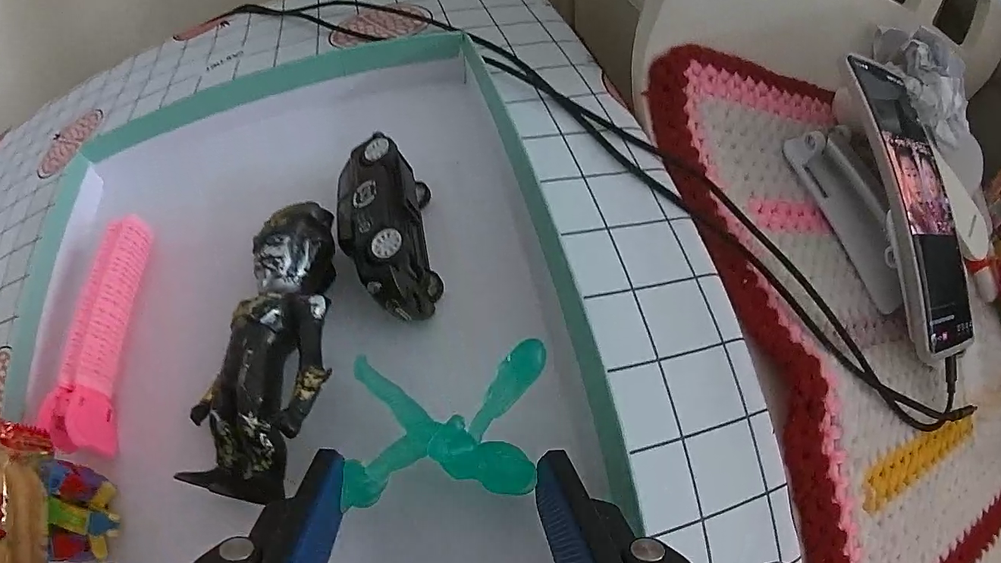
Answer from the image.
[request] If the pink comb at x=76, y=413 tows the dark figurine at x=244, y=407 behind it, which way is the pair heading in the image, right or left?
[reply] left
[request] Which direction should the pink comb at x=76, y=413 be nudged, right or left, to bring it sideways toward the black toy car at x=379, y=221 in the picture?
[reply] right
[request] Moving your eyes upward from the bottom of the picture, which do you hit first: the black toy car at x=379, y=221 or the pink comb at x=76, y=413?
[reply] the pink comb
